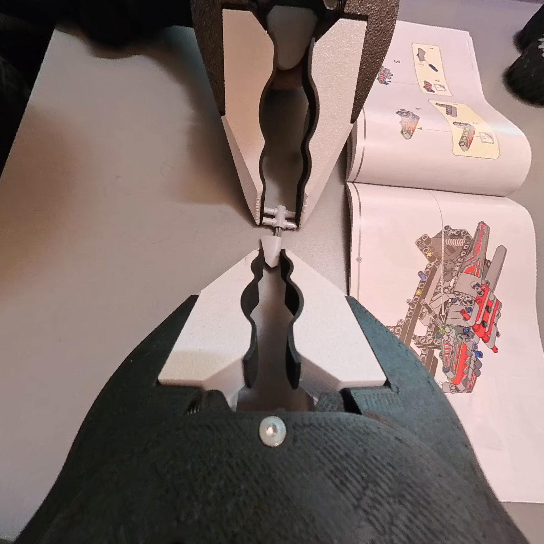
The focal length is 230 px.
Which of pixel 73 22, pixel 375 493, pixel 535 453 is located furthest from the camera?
pixel 73 22

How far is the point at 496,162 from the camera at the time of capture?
16.2cm

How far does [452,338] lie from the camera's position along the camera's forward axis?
0.479 feet

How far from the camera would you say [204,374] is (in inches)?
2.54

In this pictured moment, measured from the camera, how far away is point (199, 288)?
0.483 feet

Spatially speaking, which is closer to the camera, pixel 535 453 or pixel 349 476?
pixel 349 476

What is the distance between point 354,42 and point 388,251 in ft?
0.372

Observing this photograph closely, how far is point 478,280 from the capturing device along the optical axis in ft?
0.503

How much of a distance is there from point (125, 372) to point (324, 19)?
0.565 feet

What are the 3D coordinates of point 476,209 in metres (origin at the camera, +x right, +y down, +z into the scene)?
(0.144, -0.044, 0.161)

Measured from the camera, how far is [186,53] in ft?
0.658

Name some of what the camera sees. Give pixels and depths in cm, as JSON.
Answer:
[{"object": "connector", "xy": [278, 219], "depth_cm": 15.7}, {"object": "cone", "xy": [271, 249], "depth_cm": 15.2}]

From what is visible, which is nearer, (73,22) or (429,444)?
(429,444)

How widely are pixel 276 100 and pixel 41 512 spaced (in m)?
0.246

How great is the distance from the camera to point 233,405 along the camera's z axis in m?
0.126

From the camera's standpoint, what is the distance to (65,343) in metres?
0.133

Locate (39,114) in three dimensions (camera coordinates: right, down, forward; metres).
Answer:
(-0.178, -0.120, 0.174)

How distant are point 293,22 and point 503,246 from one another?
191 mm
